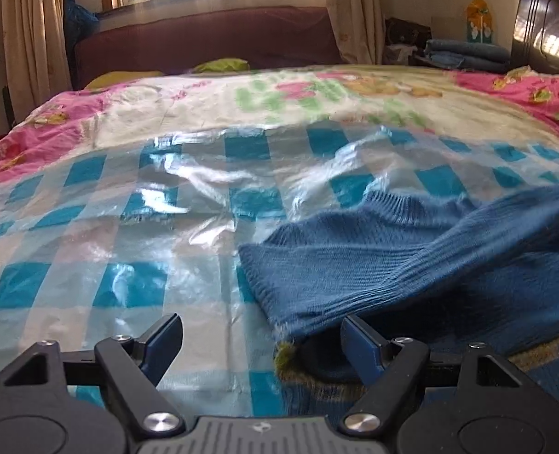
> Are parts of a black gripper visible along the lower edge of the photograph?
Yes, they are.
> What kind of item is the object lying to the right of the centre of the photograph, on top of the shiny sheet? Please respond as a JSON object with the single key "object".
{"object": "blue fabric or garment"}
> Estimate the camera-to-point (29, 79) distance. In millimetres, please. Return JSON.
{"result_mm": 1536}
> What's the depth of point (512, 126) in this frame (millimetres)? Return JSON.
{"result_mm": 602}
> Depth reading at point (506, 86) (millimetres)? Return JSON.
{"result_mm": 846}
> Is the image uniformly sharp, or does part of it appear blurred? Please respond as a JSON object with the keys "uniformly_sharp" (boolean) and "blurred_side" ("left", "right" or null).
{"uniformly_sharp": false, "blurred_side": "right"}
